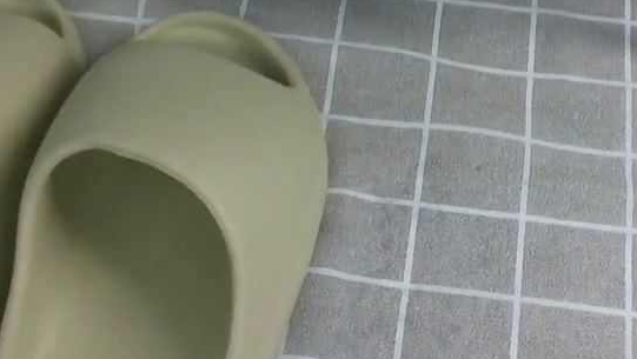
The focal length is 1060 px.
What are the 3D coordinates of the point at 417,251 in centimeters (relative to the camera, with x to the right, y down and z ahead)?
(4.3, 3.1, 46.4)

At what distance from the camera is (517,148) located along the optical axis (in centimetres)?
48.6

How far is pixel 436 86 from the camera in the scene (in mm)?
502

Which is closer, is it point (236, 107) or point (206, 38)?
point (236, 107)

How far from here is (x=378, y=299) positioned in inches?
17.88

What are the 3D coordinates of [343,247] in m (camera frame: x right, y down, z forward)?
(0.011, 0.029, 0.464)

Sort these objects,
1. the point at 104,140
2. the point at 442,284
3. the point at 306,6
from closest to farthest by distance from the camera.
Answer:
1. the point at 104,140
2. the point at 442,284
3. the point at 306,6

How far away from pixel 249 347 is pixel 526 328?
0.120 metres

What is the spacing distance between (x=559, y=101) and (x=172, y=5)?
0.638 feet

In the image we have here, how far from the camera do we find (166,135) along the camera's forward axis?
0.403 m

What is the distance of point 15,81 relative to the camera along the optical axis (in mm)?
433

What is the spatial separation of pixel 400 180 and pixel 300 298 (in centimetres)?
7.2

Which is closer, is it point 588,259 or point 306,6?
point 588,259

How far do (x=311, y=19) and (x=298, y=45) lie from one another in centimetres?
1.7

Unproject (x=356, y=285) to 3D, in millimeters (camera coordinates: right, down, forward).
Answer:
(16, 45, 457)

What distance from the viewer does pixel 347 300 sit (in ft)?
1.486

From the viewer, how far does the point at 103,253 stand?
0.441m

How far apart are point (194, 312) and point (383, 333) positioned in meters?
0.078

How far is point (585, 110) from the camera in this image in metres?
0.497

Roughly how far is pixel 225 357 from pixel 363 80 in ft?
0.533

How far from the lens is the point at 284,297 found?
428 mm

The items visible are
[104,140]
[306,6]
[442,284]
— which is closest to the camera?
[104,140]
